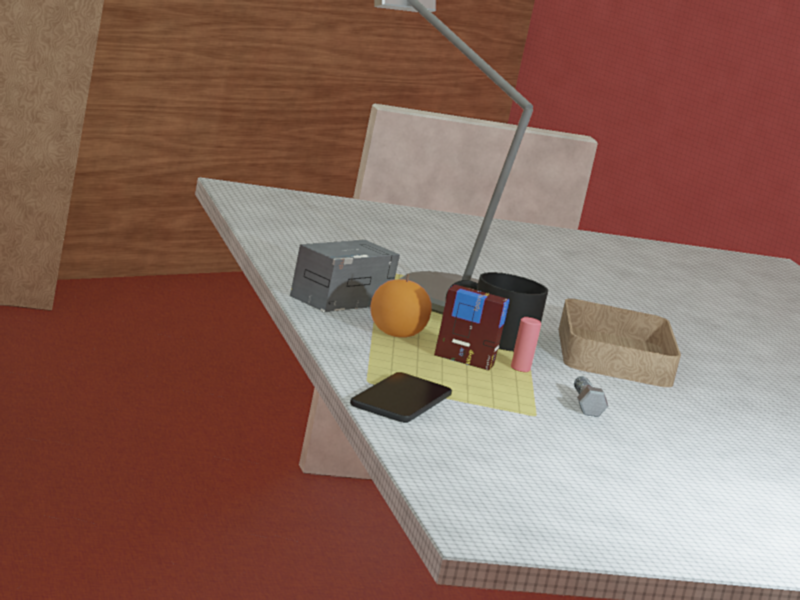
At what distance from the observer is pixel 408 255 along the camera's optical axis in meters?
3.125

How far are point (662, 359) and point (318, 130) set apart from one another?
10.160 feet

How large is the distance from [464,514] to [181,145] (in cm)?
337.3

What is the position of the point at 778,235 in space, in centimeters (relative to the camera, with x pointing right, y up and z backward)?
(97.7, 16.6, -559.0)

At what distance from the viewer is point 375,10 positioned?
5731mm

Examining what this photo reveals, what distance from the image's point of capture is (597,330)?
292.1 cm

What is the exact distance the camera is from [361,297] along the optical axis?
2.797 metres

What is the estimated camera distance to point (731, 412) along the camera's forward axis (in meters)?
2.696

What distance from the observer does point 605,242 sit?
3466 mm

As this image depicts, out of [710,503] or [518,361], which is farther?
[518,361]

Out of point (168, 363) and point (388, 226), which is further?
point (168, 363)

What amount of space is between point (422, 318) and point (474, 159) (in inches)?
62.17

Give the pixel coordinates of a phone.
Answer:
[401,397]

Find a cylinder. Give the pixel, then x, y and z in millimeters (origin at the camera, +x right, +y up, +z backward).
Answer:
[525,344], at (154, -55, -2666)

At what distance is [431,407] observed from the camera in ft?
8.077

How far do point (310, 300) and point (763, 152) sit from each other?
3.058 metres

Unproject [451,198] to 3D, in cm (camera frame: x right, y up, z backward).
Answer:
(10.1, 19.9, -424.7)

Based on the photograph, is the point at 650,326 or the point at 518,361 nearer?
the point at 518,361

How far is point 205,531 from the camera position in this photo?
3.963 m
